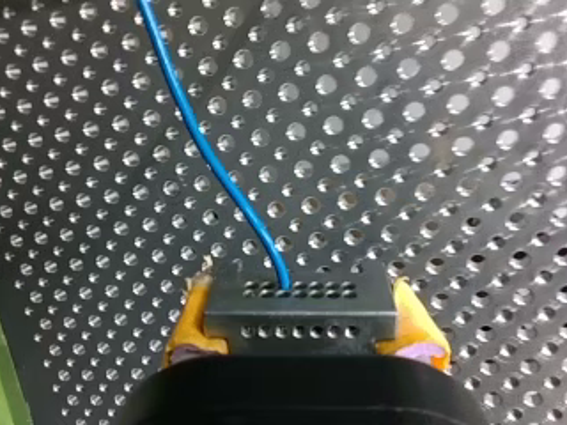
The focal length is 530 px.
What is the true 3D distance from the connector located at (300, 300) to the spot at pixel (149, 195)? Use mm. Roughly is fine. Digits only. 214
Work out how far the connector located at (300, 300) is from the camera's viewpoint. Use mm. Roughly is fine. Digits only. 116
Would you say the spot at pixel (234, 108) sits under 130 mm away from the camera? no
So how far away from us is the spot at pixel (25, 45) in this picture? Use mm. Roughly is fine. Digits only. 306
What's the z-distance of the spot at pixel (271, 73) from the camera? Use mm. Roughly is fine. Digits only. 274
